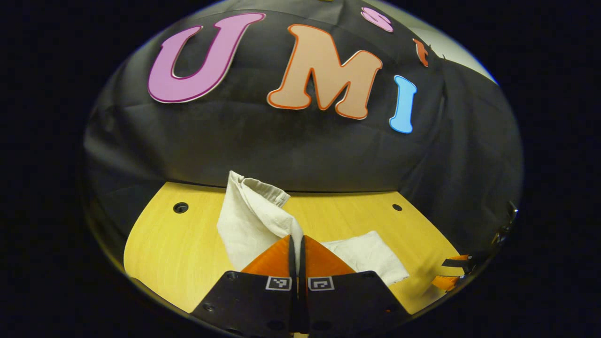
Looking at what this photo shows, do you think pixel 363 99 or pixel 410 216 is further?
pixel 410 216

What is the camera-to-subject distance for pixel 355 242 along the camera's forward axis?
1.142ft

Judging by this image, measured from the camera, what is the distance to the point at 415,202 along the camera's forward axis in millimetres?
714

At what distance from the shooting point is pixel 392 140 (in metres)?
0.489

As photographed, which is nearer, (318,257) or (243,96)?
(318,257)

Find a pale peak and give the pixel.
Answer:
(253, 206)

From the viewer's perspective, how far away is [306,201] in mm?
490

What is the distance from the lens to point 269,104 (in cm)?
31.8

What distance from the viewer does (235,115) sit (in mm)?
310

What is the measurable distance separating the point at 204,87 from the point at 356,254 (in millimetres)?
588

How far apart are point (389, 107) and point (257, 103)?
435mm

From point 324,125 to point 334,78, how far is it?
0.156 m

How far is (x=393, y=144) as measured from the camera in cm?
50.0

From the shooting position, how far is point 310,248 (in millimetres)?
109

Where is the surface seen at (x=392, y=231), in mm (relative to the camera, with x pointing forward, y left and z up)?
(415, -320, -235)

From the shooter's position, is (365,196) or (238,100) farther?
(365,196)

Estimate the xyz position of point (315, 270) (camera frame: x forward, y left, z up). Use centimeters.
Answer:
(7.9, -1.0, -7.3)

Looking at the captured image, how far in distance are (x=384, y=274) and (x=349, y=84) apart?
580 millimetres
